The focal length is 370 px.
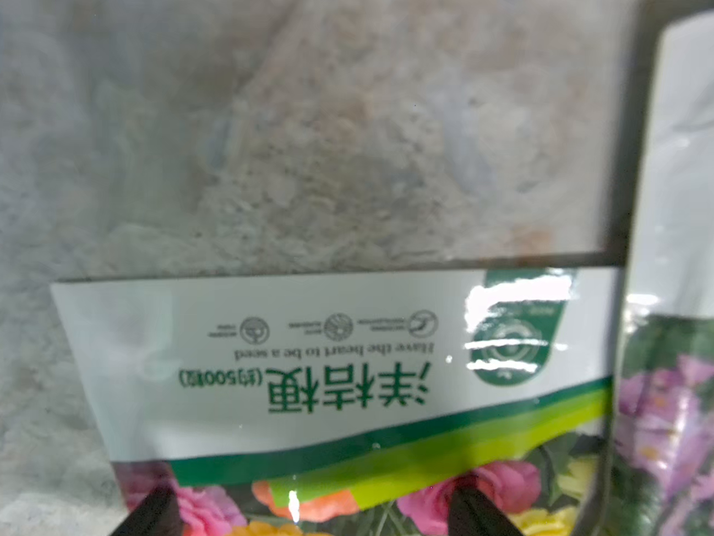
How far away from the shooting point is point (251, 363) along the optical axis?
2.86 inches

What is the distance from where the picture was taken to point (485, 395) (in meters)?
0.080

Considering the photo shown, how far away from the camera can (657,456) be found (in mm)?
83

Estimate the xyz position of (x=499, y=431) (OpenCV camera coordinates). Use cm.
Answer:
(3.1, 3.4, 8.4)

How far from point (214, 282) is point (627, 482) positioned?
0.098 metres

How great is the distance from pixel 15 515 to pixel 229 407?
0.225ft

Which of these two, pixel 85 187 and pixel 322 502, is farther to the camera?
pixel 322 502

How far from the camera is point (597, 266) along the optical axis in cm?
7.2

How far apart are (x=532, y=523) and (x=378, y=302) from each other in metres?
0.072

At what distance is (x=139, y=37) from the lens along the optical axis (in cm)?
5.2

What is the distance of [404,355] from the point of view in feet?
0.248

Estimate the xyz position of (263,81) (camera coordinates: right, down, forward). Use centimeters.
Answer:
(-1.4, -2.6, 5.6)

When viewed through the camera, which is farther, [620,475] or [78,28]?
[620,475]

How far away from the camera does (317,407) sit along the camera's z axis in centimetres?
7.8

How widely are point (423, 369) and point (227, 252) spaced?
45mm

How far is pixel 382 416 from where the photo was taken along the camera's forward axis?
80mm

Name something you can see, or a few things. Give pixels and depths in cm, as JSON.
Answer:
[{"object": "mixed-flower bag", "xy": [334, 361], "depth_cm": 7.4}]
